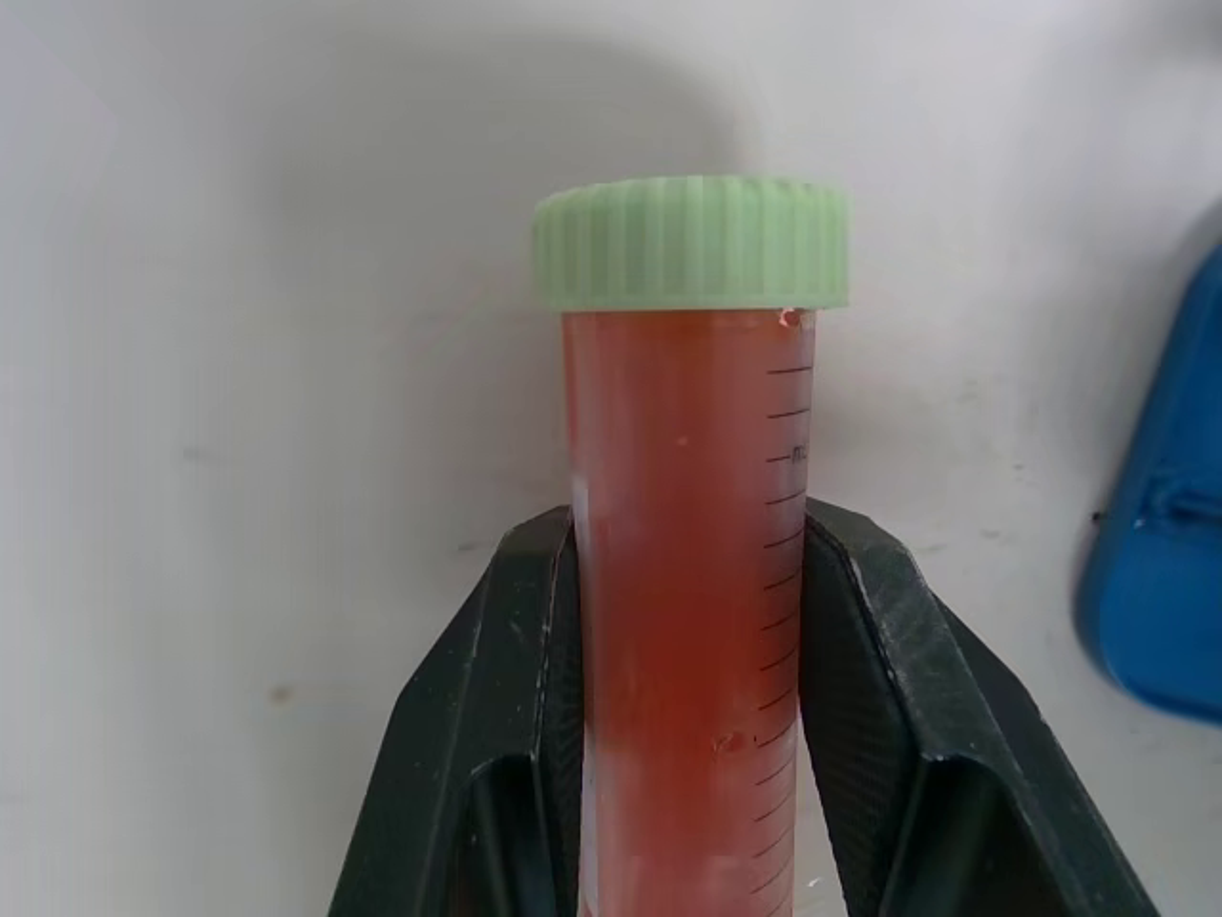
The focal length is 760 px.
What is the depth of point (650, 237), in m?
0.07
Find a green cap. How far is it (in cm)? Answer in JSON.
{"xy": [701, 239], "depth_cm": 6.7}
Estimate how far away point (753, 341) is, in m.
0.07
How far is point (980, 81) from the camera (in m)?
0.10
